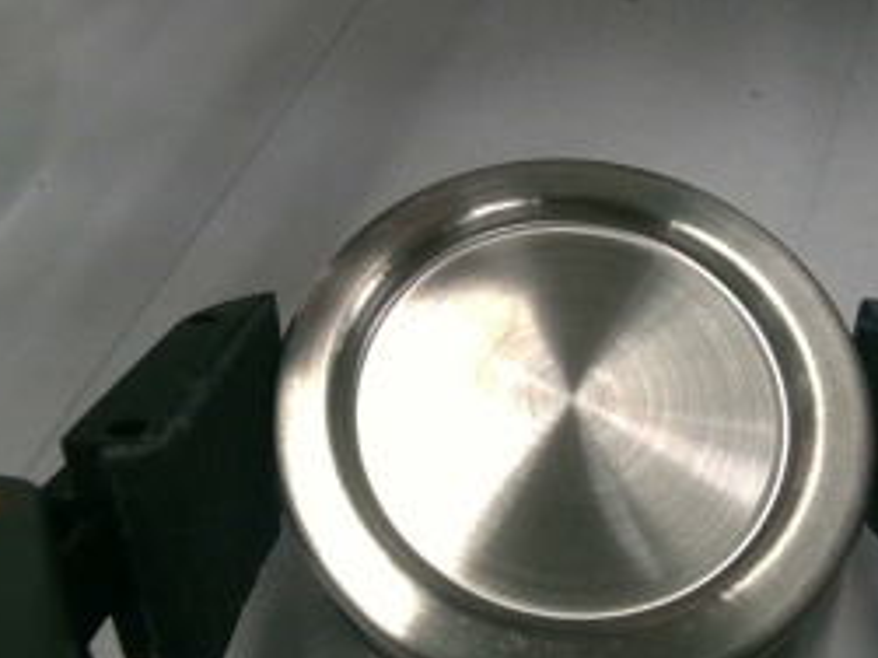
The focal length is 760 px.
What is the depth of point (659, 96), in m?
0.137
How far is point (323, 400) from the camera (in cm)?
8.3
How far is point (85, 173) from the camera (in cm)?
12.7
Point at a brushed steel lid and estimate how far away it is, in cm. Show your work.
Pixel: (575, 442)
Opposite edges: (315, 563), (831, 304)
Apparent span = √((831 − 315)² + (563 − 304)²) = 577 px
Actual span ≈ 6.5 cm
Distance from the camera = focal length × actual span ÷ apparent span = 760 × 6.5 ÷ 577 = 8.6 cm
